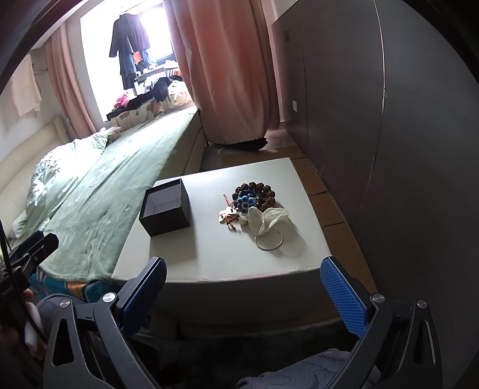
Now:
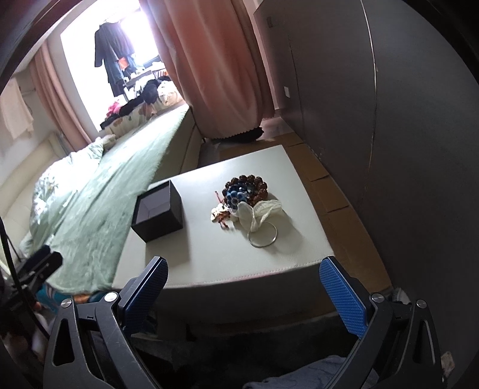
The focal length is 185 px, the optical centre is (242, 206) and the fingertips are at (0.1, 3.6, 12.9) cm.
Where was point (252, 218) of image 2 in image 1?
[261, 222]
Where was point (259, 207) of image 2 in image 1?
[268, 213]
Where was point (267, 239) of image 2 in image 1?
[273, 243]
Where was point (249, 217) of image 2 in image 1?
[258, 221]
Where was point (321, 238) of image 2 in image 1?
[322, 245]
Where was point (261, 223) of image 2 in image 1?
[269, 228]
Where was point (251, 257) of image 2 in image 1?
[257, 258]
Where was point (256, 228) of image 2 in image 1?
[263, 232]
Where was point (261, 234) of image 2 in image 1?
[267, 238]
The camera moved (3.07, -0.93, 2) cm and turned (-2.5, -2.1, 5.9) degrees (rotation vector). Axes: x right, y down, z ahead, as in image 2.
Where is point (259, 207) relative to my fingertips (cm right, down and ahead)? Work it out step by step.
In image 1: (268, 213)
Lens distortion: small
With the camera's turn undone = (268, 213) rotated by (2.5, 2.1, -5.9) degrees = (275, 202)
Shift in x = 275 − 259 = 16 px
Pixels from centre = 275 − 242 = 33 px
Depth = (focal length × move right − pixels from centre × move ahead) ÷ shift = (185 × 3.07 − 33 × 2) ÷ 16 = (567.95 − 66) ÷ 16 = 501.95 ÷ 16 = 31.4 cm
Right of the camera = (x − centre x) × depth ÷ focal length = (259 − 242) × 31.4 ÷ 185 = 2.9 cm
Down from the camera = (y − centre y) × depth ÷ focal length = (207 − 206) × 31.4 ÷ 185 = 0.2 cm
Offset = (right, down, depth) − fingertips = (2.9, 0.2, 31.4) − (0.1, 3.6, 12.9) = (2.8, -3.4, 18.5) cm
Between the fingers? no
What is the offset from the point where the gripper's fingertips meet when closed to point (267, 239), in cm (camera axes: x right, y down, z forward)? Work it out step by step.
In image 1: (273, 243)
Lens distortion: small
With the camera's turn undone = (273, 243) rotated by (2.5, 2.1, -5.9) degrees = (283, 231)
Shift in x = 283 − 267 = 16 px
Pixels from centre = 283 − 242 = 41 px
Depth = (focal length × move right − pixels from centre × move ahead) ÷ shift = (185 × 3.07 − 41 × 2) ÷ 16 = (567.95 − 82) ÷ 16 = 485.95 ÷ 16 = 30.4 cm
Right of the camera = (x − centre x) × depth ÷ focal length = (267 − 242) × 30.4 ÷ 185 = 4.1 cm
Down from the camera = (y − centre y) × depth ÷ focal length = (239 − 206) × 30.4 ÷ 185 = 5.4 cm
Offset = (right, down, depth) − fingertips = (4.1, 5.4, 30.4) − (0.1, 3.6, 12.9) = (4.0, 1.8, 17.5) cm
Between the fingers? no
